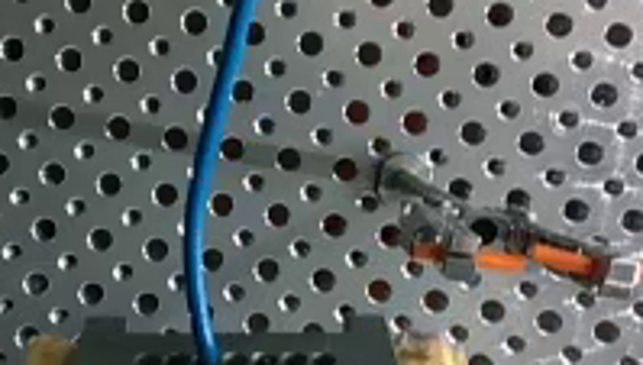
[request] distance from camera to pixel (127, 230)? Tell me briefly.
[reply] From where the picture was taken, pixel (127, 230) is about 13.2 in away.
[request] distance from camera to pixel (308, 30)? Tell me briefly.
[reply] From where the picture was taken, pixel (308, 30) is about 13.1 in away.
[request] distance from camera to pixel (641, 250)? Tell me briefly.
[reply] From where the picture was taken, pixel (641, 250) is about 13.7 in away.
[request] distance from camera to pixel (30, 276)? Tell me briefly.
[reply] From where the picture was taken, pixel (30, 276) is about 13.2 in away.
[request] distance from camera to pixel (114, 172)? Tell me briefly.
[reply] From where the picture was taken, pixel (114, 172) is about 13.1 in away.
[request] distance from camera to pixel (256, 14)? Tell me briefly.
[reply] From where the picture was taken, pixel (256, 14) is about 13.0 in away.
